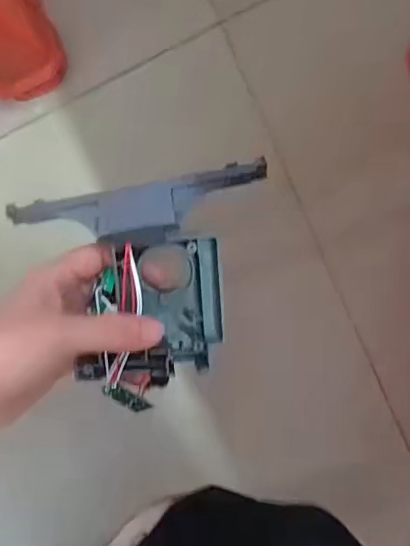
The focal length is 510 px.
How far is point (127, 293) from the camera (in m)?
0.26
